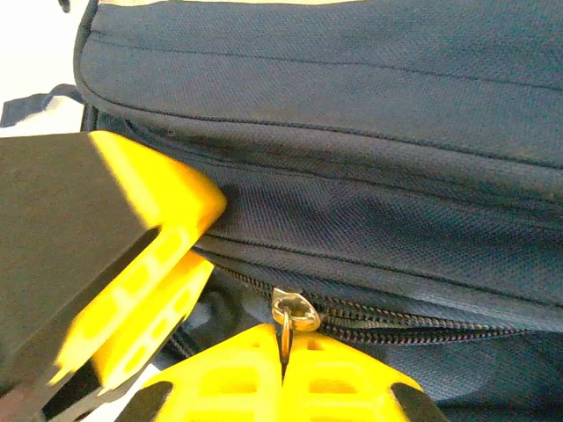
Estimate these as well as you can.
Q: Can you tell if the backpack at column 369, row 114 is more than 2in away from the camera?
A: yep
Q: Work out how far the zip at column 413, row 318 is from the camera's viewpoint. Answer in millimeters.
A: 90mm
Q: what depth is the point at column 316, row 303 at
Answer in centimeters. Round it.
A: 10cm
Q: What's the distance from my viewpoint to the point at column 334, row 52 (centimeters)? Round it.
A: 10cm
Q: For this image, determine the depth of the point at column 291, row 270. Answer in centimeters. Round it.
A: 9cm
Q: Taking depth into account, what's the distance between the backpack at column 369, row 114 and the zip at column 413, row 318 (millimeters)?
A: 54mm
